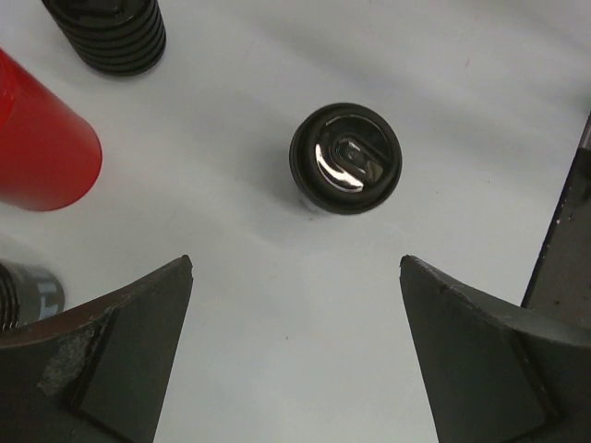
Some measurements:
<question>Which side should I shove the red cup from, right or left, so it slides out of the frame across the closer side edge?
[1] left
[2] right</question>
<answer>[2]</answer>
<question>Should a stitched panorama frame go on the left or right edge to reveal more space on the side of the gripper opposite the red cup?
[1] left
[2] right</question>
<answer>[2]</answer>
